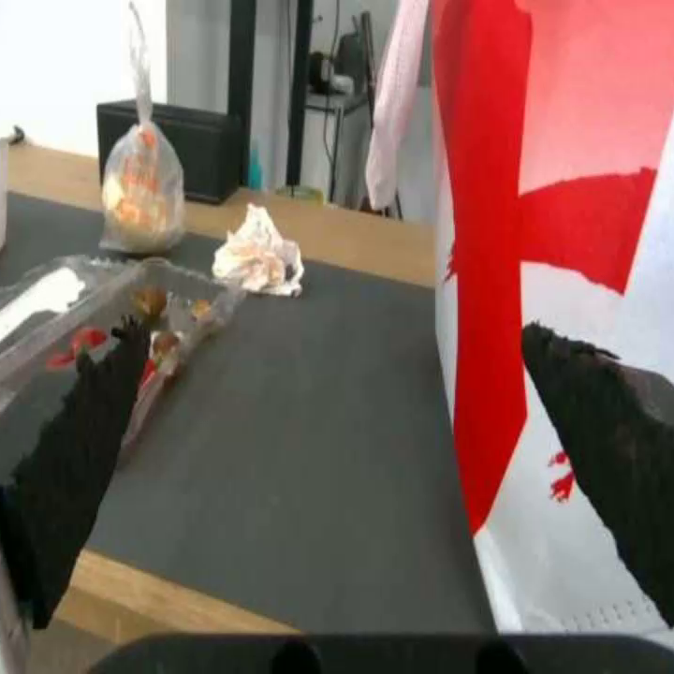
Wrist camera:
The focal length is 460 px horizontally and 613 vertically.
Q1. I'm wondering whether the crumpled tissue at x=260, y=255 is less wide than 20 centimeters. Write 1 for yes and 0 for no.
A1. 1

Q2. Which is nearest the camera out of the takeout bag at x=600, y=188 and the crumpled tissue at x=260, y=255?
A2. Going with the takeout bag.

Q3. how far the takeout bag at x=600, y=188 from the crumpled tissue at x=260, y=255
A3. roughly 35.7 centimeters

